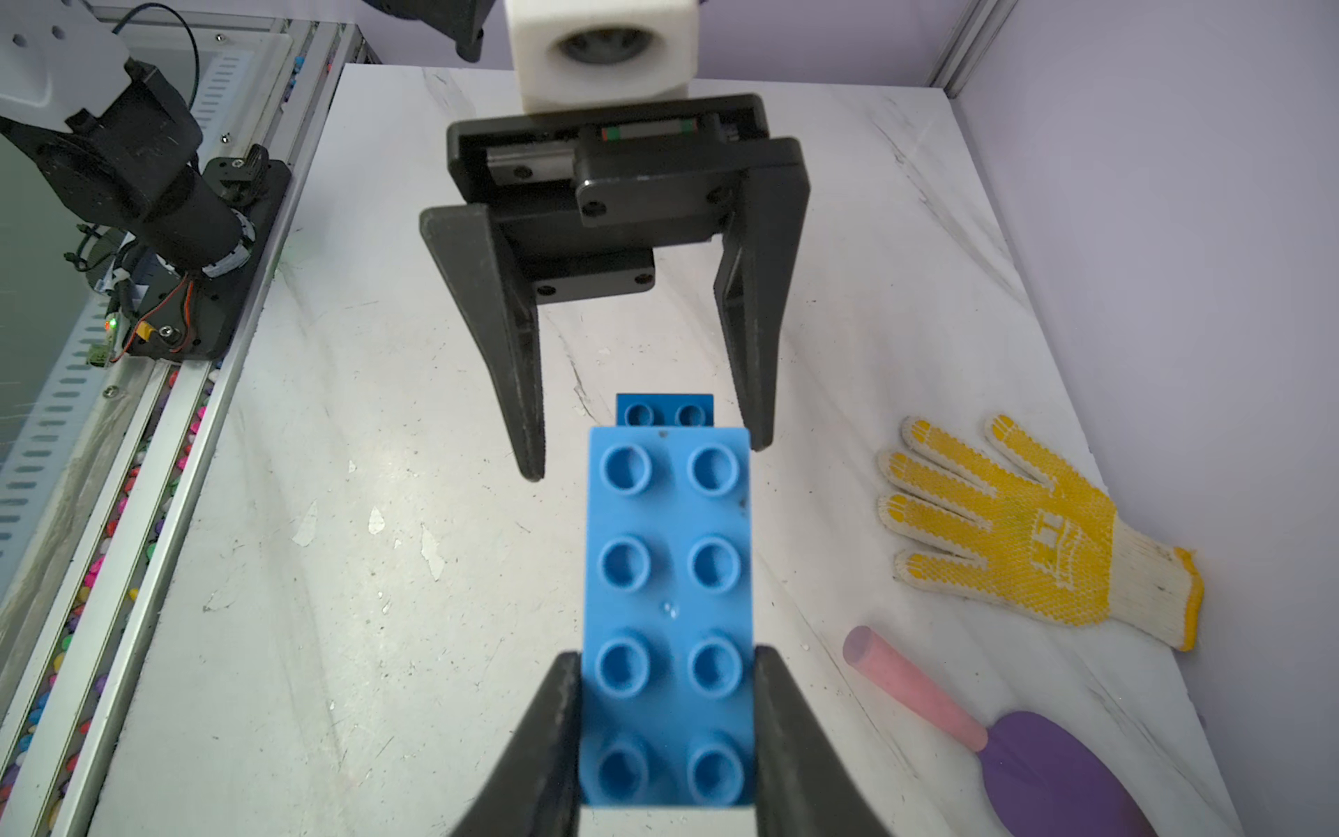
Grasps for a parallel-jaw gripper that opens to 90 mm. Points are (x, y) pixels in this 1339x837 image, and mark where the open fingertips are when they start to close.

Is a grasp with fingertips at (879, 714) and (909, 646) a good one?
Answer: Yes

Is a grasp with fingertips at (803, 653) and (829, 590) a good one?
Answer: No

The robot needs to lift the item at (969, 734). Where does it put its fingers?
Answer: [[900, 726], [924, 658]]

